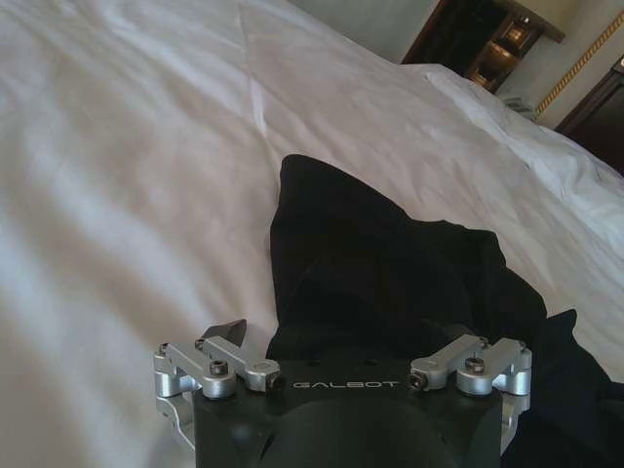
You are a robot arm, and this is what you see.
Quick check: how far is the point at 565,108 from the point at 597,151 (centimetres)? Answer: 33.5 centimetres
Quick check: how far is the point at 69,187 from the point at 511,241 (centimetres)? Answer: 51.8 centimetres
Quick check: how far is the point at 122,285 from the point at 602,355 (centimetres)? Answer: 49.9 centimetres
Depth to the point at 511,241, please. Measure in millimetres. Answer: 531 millimetres
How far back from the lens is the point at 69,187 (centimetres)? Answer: 22.7 centimetres
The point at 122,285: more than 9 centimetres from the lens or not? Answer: yes
